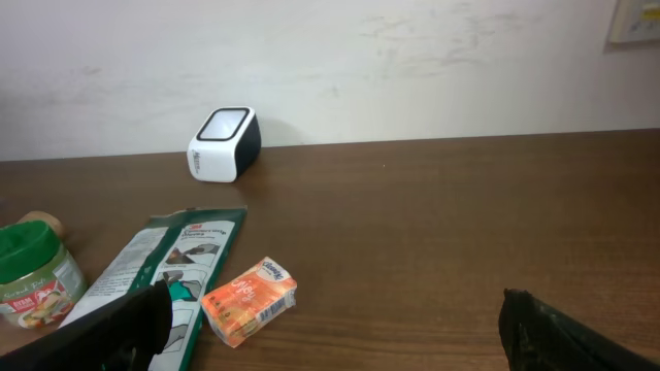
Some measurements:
- how far left or right do the fingers have to go to be in line with the orange packet
- left: 7.3 cm
- How far is the orange packet beyond where the jaws currently end, along the gripper axis?
- approximately 14.2 cm
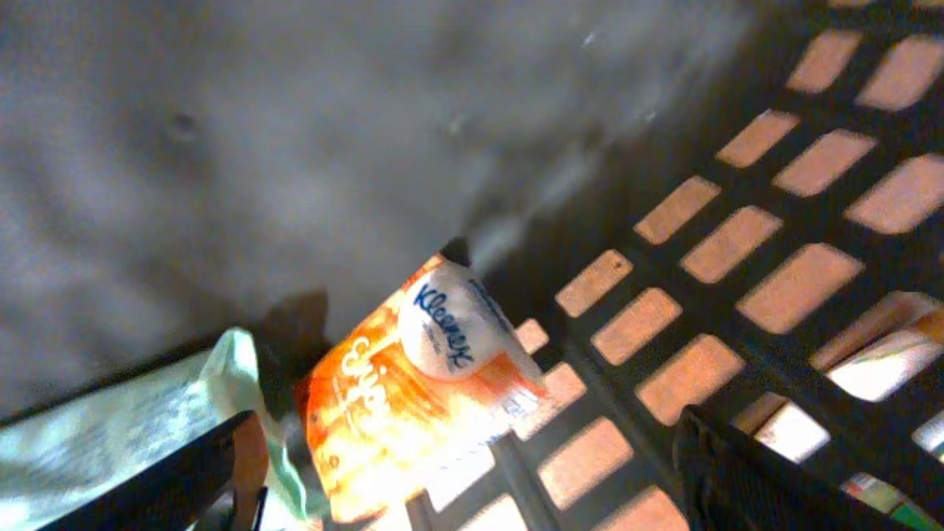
- how far left or right do the fingers have to go to be in line with the packet
- left: 1.5 cm
- How far is the packet beyond where the jaws currently end, along the gripper axis?
- approximately 4.1 cm
